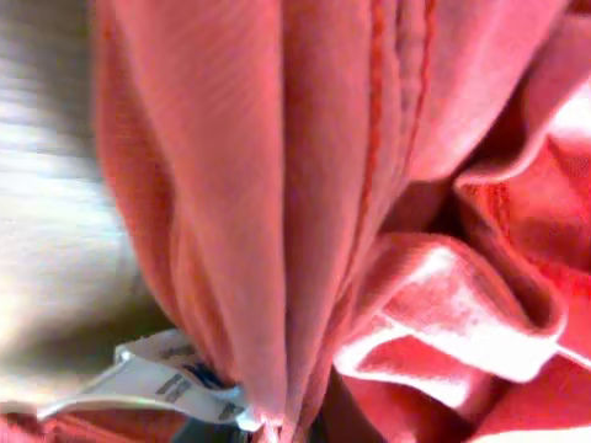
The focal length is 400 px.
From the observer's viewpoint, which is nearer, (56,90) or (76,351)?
(56,90)

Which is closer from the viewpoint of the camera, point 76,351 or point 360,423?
point 360,423

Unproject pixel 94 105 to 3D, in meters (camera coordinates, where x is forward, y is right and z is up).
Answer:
(0.072, -0.037, 0.021)

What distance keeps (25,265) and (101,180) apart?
0.111 ft

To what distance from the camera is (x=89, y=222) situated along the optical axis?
0.090 meters

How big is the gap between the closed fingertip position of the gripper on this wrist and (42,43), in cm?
8.0

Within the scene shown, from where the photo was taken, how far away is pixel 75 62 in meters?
0.067

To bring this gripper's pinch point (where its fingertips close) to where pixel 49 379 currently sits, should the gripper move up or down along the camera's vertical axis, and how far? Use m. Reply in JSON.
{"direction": "down", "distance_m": 0.019}

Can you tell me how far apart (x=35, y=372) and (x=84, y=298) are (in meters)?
0.043

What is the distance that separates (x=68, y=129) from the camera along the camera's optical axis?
0.075 meters

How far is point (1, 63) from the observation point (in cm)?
6.5

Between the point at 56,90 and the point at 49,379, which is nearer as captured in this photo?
the point at 56,90

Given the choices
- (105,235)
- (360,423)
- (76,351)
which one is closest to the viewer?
(360,423)

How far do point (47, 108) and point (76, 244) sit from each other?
3.5 centimetres

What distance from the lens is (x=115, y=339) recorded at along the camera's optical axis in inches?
4.73

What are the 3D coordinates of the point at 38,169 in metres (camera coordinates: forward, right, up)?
(0.079, -0.052, 0.011)

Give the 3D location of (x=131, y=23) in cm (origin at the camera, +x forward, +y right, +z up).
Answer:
(6.0, -2.5, 3.0)

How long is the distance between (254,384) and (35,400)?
0.112 metres

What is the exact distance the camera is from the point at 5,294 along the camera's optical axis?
0.328 ft

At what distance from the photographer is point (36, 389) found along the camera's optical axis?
131 mm

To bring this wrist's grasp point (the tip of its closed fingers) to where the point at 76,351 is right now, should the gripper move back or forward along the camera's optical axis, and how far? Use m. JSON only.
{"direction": "forward", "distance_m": 0.026}

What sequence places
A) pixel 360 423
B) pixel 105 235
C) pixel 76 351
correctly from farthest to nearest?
pixel 76 351 → pixel 105 235 → pixel 360 423

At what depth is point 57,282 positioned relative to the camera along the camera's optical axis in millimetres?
100

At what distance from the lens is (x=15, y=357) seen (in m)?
0.118

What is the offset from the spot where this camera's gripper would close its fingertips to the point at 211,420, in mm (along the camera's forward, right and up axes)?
(-36, -7, 4)

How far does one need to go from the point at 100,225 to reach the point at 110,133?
29 mm
